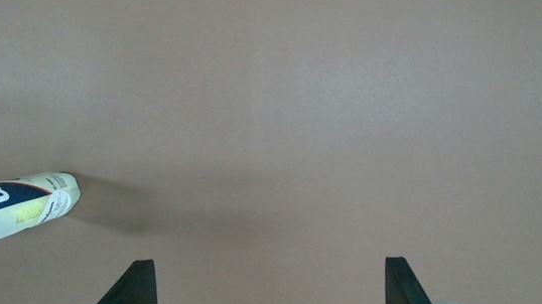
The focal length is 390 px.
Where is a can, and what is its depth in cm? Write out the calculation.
Pixel: (17, 204)
Edge pixels: (12, 179), (28, 228)
Size in pixels = √((28 − 12)² + (228 − 179)²) = 52 px
True size ≈ 7.1 cm
Distance = focal length × true size ÷ size in pixels = 390 × 7.1 ÷ 52 = 53.2 cm
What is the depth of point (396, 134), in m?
0.647
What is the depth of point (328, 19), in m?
0.647
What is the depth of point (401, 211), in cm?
64.6
